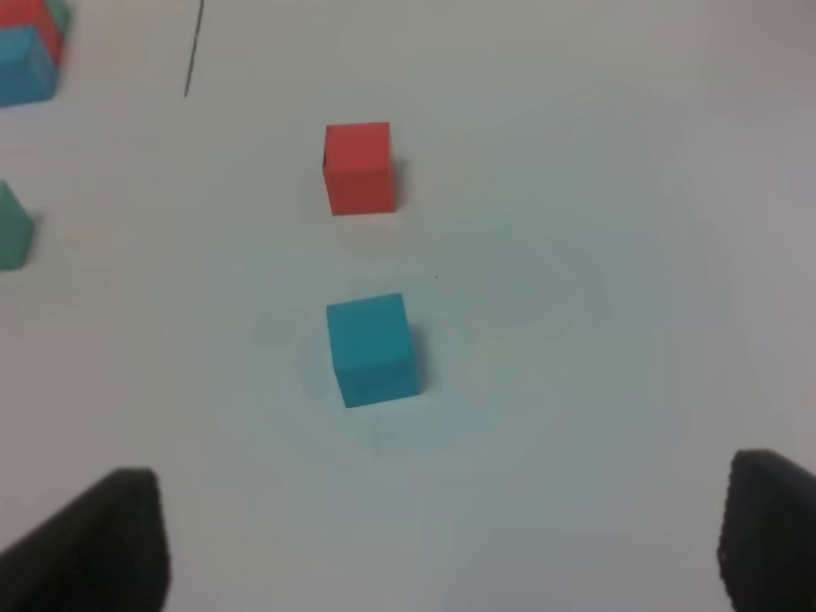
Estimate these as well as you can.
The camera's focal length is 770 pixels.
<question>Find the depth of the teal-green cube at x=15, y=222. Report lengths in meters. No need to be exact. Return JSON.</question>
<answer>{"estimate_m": 0.48}</answer>
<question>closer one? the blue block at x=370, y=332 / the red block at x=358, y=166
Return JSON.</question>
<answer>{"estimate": "blue block"}</answer>
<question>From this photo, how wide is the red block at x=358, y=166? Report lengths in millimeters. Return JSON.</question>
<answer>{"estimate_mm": 40}</answer>
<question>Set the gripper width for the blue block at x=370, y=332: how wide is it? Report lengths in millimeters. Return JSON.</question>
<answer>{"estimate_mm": 39}</answer>
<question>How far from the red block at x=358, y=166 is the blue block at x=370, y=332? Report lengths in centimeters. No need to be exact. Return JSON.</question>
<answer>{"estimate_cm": 12}</answer>
